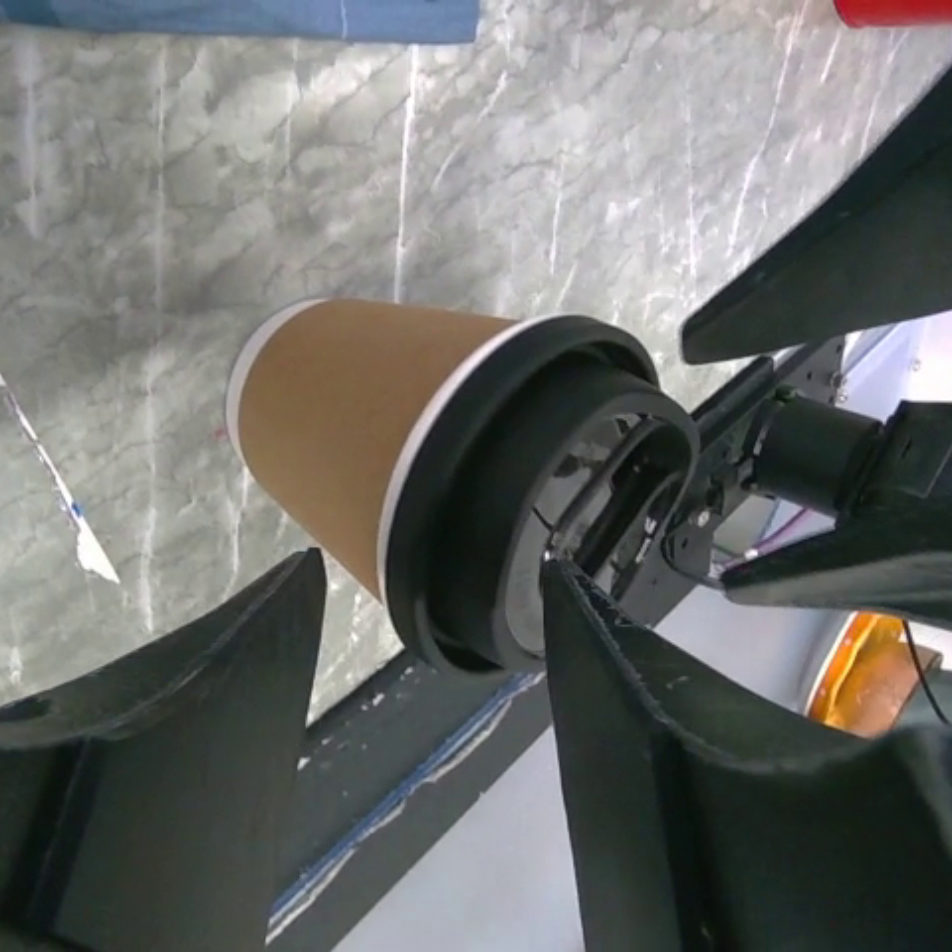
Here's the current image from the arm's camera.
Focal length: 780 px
Q: Suppose the camera faces due south. Is the brown paper cup at [336, 437] on the east or west side of the black lid at [514, 496]?
A: east
Q: In Hebrew reading order, which of the black lid at [514, 496] or the brown paper cup at [336, 437] would be read first?
A: the black lid
